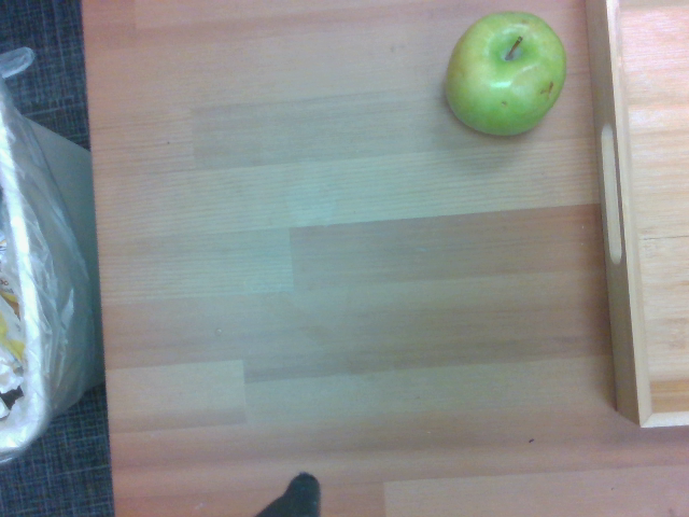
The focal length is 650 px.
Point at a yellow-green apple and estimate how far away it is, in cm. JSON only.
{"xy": [507, 72], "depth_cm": 37.5}
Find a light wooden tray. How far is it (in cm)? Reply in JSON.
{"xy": [630, 226], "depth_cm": 38.8}
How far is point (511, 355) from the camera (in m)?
0.42
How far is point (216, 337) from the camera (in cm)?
42.9
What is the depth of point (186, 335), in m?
0.43
